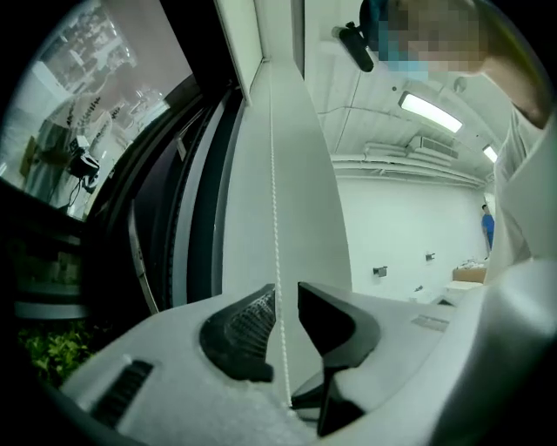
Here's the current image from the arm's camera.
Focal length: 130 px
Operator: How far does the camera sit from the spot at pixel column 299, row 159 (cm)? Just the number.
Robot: 27
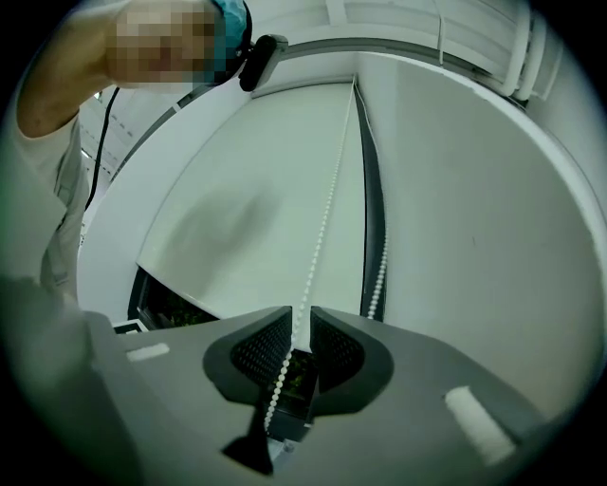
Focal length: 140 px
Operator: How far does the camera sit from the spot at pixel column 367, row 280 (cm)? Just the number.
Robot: 21
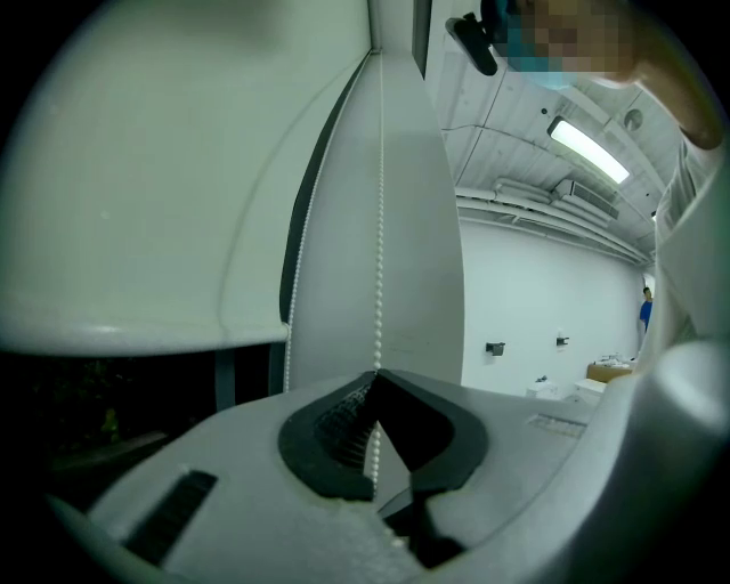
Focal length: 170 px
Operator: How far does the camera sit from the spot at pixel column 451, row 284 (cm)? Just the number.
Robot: 21
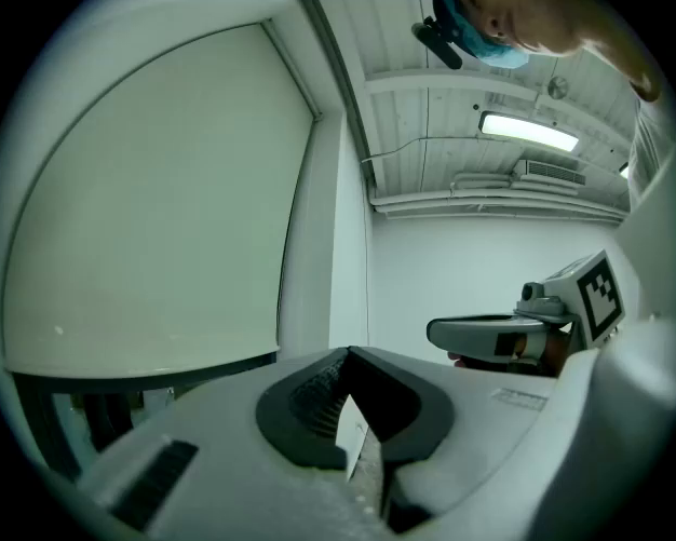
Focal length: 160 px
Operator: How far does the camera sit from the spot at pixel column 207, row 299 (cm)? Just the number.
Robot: 34
